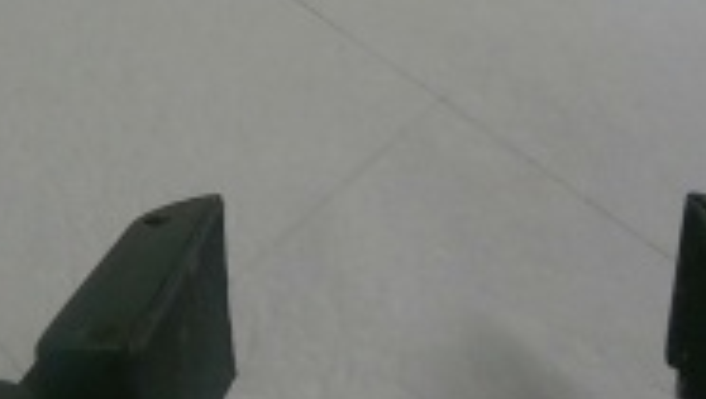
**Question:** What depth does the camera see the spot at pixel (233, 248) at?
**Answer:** Roughly 6 inches.

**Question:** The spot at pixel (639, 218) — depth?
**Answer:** Roughly 6 inches.

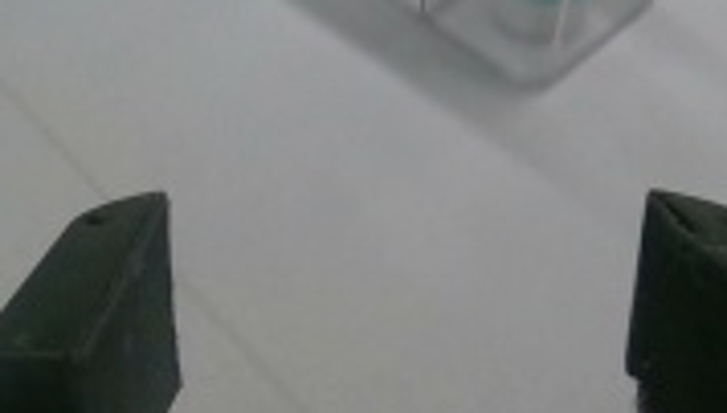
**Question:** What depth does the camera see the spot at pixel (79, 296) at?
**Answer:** Roughly 3 inches.

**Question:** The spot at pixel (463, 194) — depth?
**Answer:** Roughly 9 inches.

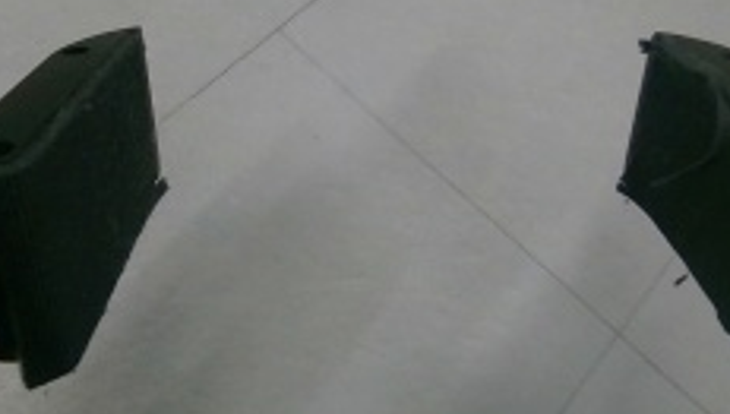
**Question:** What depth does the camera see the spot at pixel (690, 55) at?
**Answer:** Roughly 4 inches.

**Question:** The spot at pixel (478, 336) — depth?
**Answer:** Roughly 5 inches.

